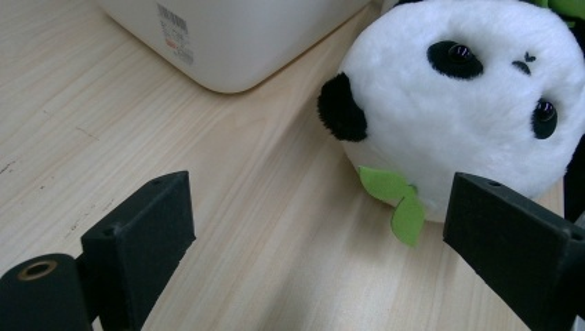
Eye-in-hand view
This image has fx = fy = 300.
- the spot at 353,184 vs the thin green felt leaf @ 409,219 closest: The thin green felt leaf @ 409,219.
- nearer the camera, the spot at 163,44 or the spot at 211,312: The spot at 211,312.
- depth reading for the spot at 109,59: 23 centimeters.
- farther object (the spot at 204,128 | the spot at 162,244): The spot at 204,128.
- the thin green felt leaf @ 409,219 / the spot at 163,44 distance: 20 centimeters.
